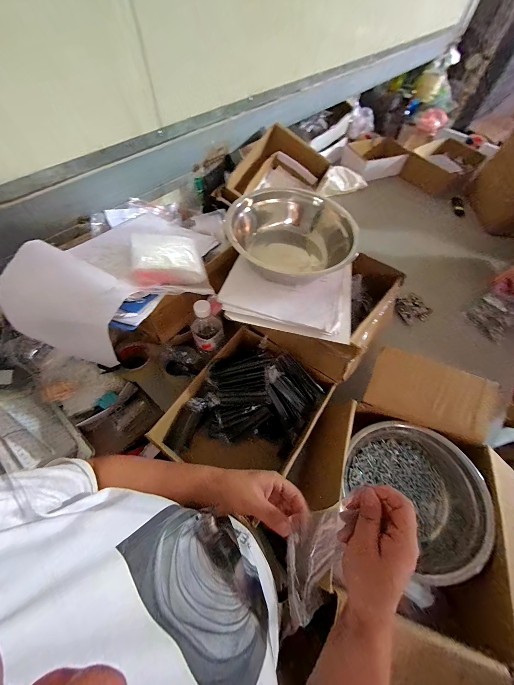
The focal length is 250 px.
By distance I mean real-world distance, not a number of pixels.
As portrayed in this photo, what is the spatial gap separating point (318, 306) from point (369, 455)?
341 millimetres

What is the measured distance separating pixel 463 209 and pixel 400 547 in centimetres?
135.5

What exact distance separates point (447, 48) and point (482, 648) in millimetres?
2359

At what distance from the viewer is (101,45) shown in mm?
476

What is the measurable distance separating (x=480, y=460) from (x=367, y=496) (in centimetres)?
35.9

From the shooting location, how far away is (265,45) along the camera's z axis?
672 millimetres

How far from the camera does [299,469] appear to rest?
1.715 ft

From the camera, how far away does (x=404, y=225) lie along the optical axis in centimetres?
112.9

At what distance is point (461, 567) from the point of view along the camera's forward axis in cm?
41.8

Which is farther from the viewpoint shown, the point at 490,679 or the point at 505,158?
the point at 505,158

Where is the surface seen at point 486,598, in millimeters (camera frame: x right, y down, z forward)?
(351, 392, 387)

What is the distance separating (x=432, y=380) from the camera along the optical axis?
51.7 centimetres

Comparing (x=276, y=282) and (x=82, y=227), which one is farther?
(x=82, y=227)

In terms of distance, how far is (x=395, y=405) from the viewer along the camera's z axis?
517 millimetres

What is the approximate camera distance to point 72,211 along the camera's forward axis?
0.529 m

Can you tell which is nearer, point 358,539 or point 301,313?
point 358,539

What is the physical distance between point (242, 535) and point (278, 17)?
1136 mm

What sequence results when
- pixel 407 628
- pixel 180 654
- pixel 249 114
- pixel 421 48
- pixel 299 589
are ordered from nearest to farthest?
1. pixel 180 654
2. pixel 299 589
3. pixel 407 628
4. pixel 249 114
5. pixel 421 48

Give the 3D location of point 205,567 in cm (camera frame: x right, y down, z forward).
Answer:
(-5.4, 23.7, 26.7)

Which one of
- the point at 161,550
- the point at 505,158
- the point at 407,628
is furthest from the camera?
the point at 505,158

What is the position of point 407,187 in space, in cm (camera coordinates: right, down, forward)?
(68.5, -70.7, 115.2)

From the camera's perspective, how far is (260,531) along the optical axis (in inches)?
21.48

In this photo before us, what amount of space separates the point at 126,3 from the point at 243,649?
2.998ft
